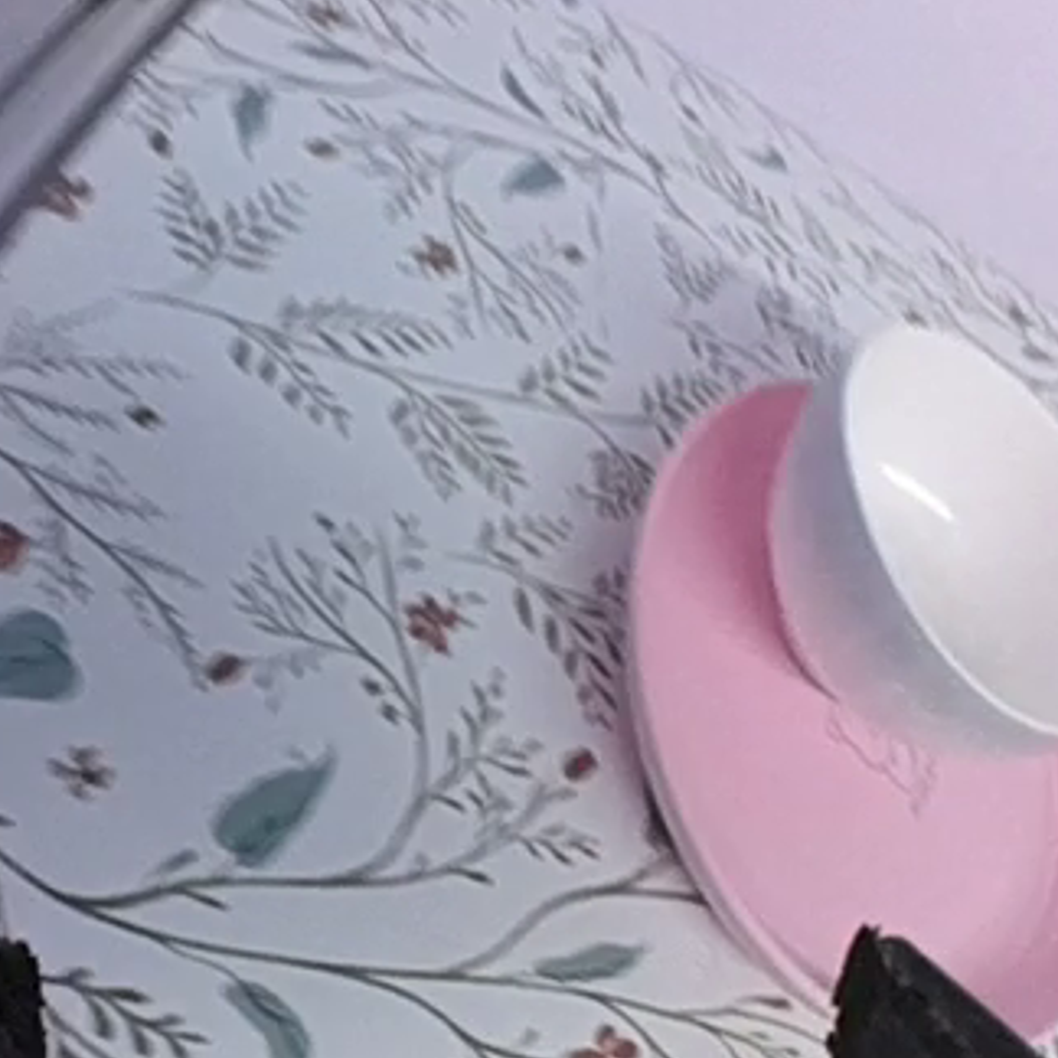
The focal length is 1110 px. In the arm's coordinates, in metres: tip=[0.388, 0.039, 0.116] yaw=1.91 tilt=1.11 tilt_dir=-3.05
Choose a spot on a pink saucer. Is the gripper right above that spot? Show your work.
Pink saucer: at (821, 831)
Going straight down, the gripper lands at: (172, 1050)
Gap right in the image ≈ 0.158 m
Gap up in the image ≈ 0.056 m
Image right, in the arm's axes = (cos(yaw), sin(yaw)) = (cos(1.91), sin(1.91)) = (-0.333, 0.943)
Image up, in the arm's axes = (-sin(yaw), cos(yaw)) = (-0.943, -0.333)
Move = gap right × image right + gap up × image up = 0.158 × (-0.333, 0.943) + 0.056 × (-0.943, -0.333) = (-0.105, 0.130) m
Target = tip + move = (0.388, 0.039) + (-0.105, 0.130) = (0.283, 0.169) m
Length of the move = √((-0.105)² + 0.130²) = 0.167 m
Lined up (within 0.02 m)? 0.167 ≥ 0.02, so no
